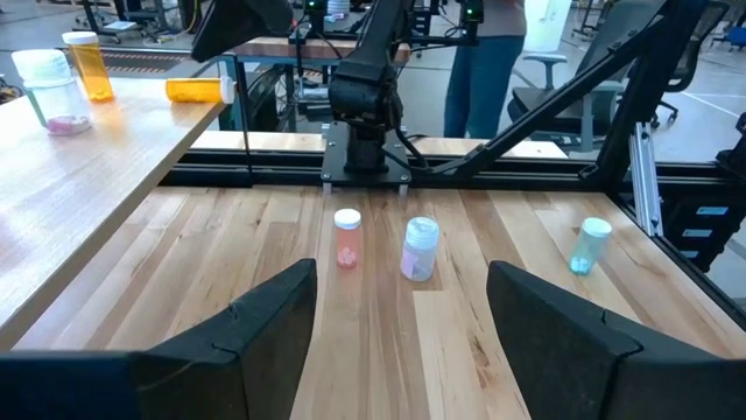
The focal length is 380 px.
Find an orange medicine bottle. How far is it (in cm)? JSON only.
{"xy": [213, 91], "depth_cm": 39.9}
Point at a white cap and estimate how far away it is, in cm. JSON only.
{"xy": [597, 226], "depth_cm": 38.4}
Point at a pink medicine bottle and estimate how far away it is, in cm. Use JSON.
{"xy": [345, 216], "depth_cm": 37.9}
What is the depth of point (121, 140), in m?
0.303
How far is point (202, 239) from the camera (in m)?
0.433
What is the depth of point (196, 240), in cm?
43.0
